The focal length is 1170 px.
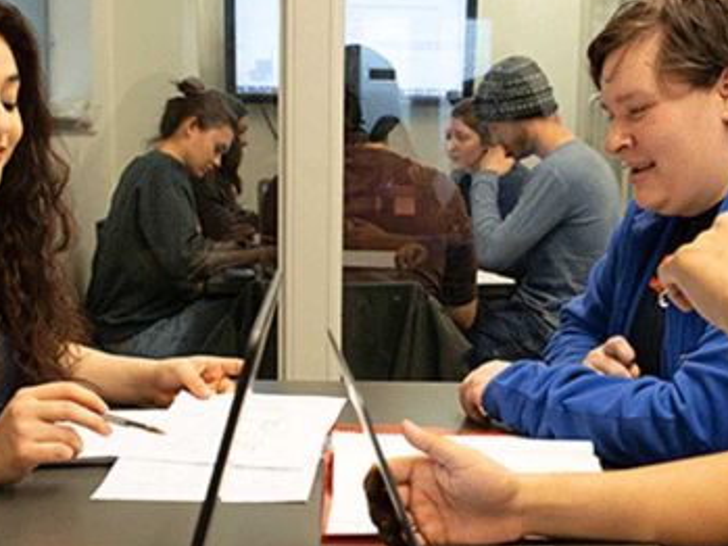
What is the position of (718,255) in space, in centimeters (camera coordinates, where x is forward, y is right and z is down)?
(104, 31, -2)

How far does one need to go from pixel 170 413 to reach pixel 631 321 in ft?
2.47

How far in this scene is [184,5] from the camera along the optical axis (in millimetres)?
3104

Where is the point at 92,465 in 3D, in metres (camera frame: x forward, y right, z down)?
(1.48, -0.34, 0.25)

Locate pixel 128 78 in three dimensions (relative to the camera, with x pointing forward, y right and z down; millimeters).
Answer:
(3149, -633, -523)

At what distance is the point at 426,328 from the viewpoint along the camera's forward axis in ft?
10.7

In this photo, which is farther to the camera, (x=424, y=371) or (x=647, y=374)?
(x=424, y=371)

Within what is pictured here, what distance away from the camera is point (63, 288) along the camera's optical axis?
208cm

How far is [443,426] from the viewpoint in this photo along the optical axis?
1.69 meters

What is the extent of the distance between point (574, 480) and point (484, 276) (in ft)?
6.81

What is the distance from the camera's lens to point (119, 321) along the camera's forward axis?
3.20 metres

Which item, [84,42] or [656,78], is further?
[84,42]

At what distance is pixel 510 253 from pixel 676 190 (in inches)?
55.4

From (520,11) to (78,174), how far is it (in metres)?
1.28

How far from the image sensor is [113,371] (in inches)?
77.0

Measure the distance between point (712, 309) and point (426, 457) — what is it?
32 cm

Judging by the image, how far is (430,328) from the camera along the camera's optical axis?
327 cm

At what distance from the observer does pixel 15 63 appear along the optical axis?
2.05m

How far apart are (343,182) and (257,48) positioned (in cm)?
42

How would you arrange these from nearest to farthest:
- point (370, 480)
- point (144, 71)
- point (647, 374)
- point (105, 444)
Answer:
point (370, 480) → point (105, 444) → point (647, 374) → point (144, 71)

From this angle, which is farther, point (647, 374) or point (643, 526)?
point (647, 374)

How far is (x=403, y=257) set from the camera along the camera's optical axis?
10.6 ft

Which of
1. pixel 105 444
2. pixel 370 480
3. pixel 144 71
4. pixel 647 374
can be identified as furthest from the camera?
pixel 144 71
